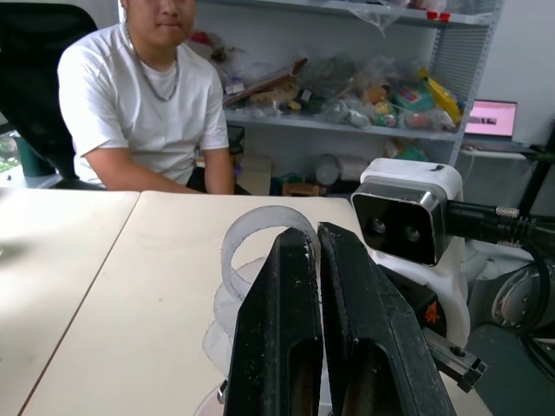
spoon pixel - Not in frame.
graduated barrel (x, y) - Not found.
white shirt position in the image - (143, 105)
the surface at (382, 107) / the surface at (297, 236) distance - 62.4 inches.
